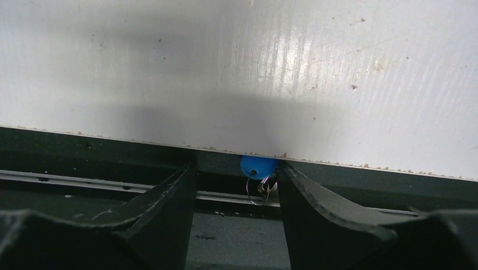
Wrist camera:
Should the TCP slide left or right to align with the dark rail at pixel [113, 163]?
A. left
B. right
A.
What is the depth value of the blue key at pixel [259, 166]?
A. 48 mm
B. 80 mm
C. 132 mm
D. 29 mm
C.
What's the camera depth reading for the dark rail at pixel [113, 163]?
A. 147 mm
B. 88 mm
A.
